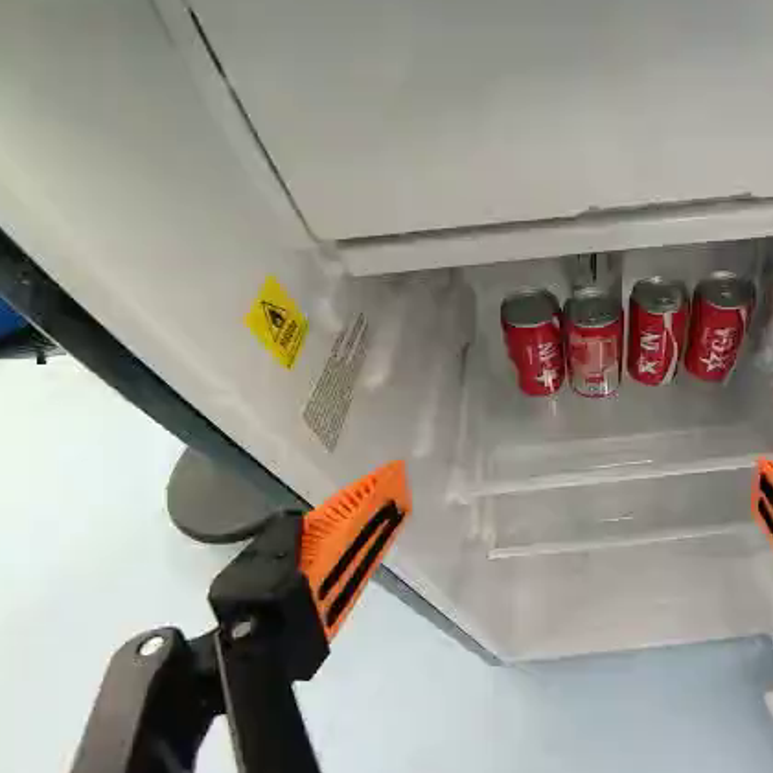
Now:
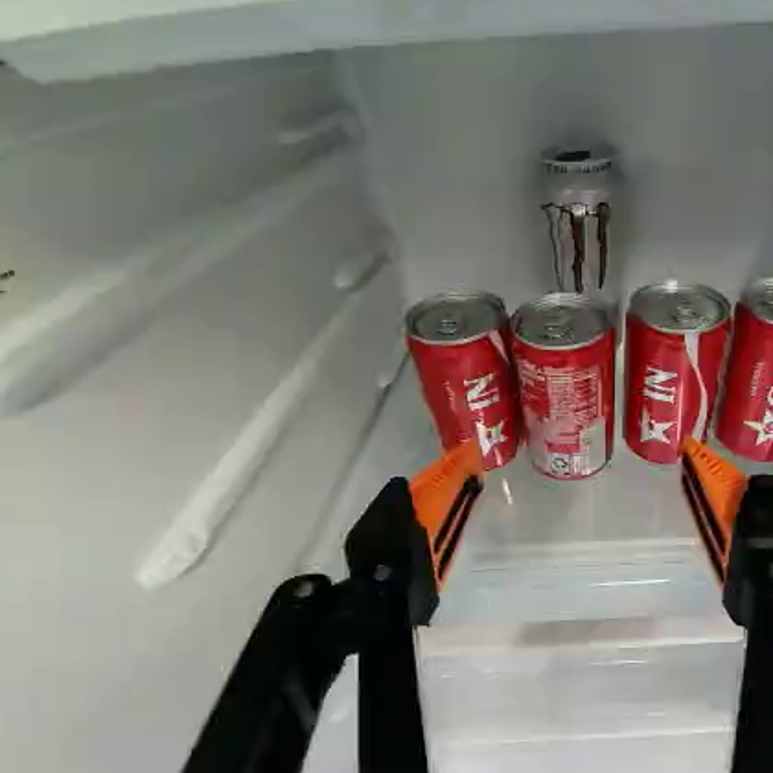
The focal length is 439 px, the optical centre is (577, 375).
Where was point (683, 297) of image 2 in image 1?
[663, 290]
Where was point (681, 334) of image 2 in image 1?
[661, 314]
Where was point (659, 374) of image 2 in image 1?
[649, 335]
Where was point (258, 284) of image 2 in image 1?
[422, 298]
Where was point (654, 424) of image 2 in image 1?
[646, 363]
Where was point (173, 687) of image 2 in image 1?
[430, 502]
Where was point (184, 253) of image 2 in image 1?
[405, 293]
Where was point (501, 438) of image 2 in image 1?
[556, 375]
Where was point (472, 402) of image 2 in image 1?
[541, 356]
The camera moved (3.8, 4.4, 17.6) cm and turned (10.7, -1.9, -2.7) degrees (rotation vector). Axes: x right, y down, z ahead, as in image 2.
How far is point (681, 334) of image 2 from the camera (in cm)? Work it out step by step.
Match in image 1: (661, 314)
Lens distortion: small
With the camera's turn undone = (661, 314) rotated by (-10.7, 1.9, 2.7) degrees = (676, 401)
Shift in y = 401 - 334 = 67 px
Pixels from centre = 401 - 375 = 26 px
Depth = (focal length × move down - pixels from centre × move ahead) / shift = (439 × 4.4 - 26 × 17.6) / 67 = (1931.6 - 457.6) / 67 = 1474 / 67 = 22.0 cm
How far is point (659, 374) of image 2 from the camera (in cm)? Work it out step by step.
Match in image 1: (649, 335)
Lens distortion: small
With the camera's turn undone = (649, 335) rotated by (-10.7, 1.9, 2.7) degrees = (664, 421)
Shift in y = 421 - 374 = 47 px
Pixels from centre = 421 - 375 = 46 px
Depth = (focal length × move down - pixels from centre × move ahead) / shift = (439 × 4.4 - 46 × 17.6) / 47 = (1931.6 - 809.6) / 47 = 1122 / 47 = 23.9 cm
